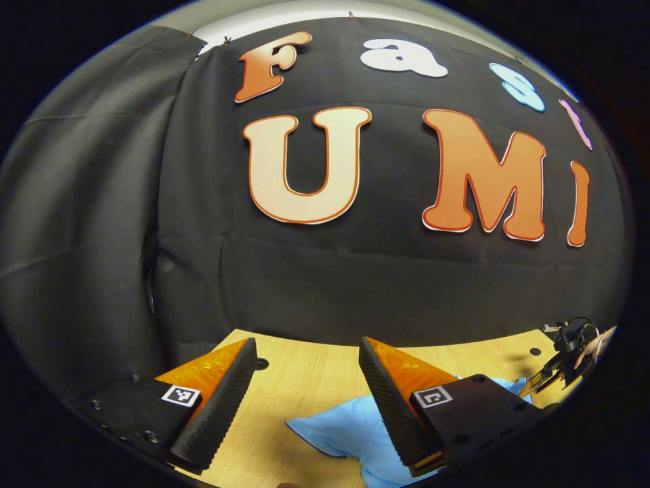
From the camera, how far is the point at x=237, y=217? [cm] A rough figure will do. 56 centimeters
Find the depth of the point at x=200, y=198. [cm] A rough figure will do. 54 centimeters
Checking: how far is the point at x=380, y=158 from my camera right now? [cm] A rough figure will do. 44 centimeters
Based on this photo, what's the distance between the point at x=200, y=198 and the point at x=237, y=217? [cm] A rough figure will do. 14 centimeters
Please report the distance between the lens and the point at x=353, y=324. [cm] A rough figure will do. 54 centimeters
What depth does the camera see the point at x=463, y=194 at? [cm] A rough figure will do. 40 centimeters
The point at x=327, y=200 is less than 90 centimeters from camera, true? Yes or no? yes
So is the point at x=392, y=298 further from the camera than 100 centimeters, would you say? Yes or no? no
